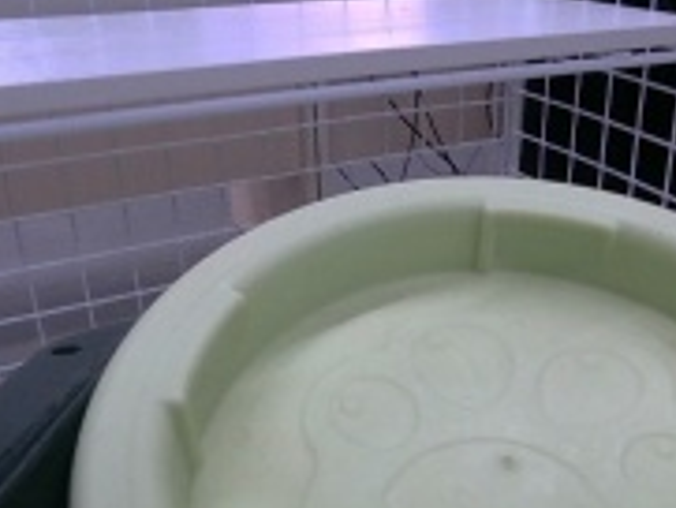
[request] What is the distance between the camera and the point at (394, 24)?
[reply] About 33.8 cm
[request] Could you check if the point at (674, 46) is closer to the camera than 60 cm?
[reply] Yes
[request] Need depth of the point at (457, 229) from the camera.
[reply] About 8.2 cm
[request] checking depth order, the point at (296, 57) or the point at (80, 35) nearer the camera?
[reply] The point at (296, 57)
